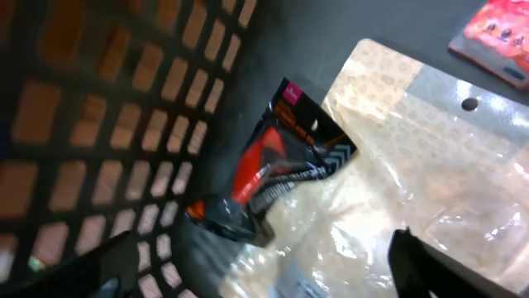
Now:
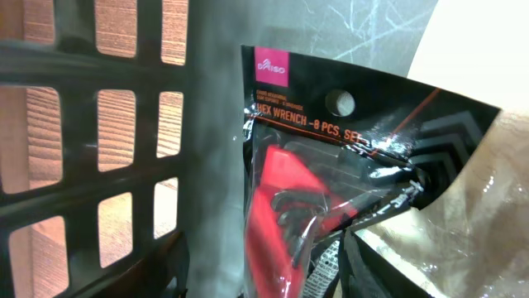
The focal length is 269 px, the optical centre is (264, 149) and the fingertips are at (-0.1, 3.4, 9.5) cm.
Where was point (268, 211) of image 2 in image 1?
[258, 153]
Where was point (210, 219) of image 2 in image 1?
[213, 158]
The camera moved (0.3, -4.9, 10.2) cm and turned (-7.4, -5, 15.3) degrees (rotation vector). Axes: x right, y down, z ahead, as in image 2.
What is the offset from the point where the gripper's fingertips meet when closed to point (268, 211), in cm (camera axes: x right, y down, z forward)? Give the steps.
Same point in image 1: (258, 153)
Lens distortion: small
With the camera's turn undone = (258, 153) rotated by (7.4, 5, -15.3) degrees = (278, 117)
Parallax in y = 117 - 211 = -94 px
Pixels from centre = 117 - 149 = -32 px
Depth = (focal length * move down - pixels from centre * move ahead) / parallax = (269 * (-4.9) - (-32) * 10.2) / (-94) = (-1318.1 - (-326.4)) / (-94) = -991.7 / (-94) = 10.6 cm
Right of the camera = (x - centre x) * depth / focal length = (268 - 264) * 10.6 / 269 = 0.2 cm
Down from the camera = (y - centre y) * depth / focal length = (211 - 149) * 10.6 / 269 = 2.4 cm
Offset = (right, down, depth) - fingertips = (0.2, 2.4, 10.6) - (-0.1, 3.4, 9.5) = (0.3, -1.0, 1.1) cm
Between the fingers? maybe
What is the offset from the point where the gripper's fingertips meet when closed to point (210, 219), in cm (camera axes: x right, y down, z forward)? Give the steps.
Same point in image 1: (213, 158)
Lens distortion: small
With the camera's turn undone = (213, 158) rotated by (7.4, 5, -15.3) degrees = (236, 134)
Parallax in y = 134 - 219 = -85 px
Pixels from centre = 134 - 149 = -15 px
Depth = (focal length * move down - pixels from centre * move ahead) / parallax = (269 * (-4.9) - (-15) * 10.2) / (-85) = (-1318.1 - (-153)) / (-85) = -1165.1 / (-85) = 13.7 cm
Right of the camera = (x - centre x) * depth / focal length = (210 - 264) * 13.7 / 269 = -2.8 cm
Down from the camera = (y - centre y) * depth / focal length = (219 - 149) * 13.7 / 269 = 3.6 cm
Offset = (right, down, depth) - fingertips = (-2.8, 3.6, 13.7) - (-0.1, 3.4, 9.5) = (-2.7, 0.2, 4.2) cm
Between the fingers? no
